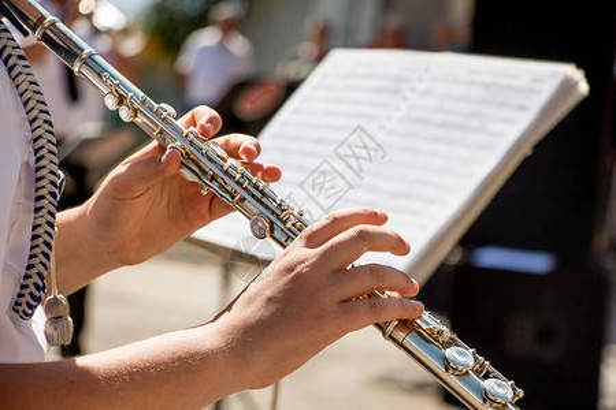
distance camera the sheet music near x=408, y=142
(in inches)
40.7 inches
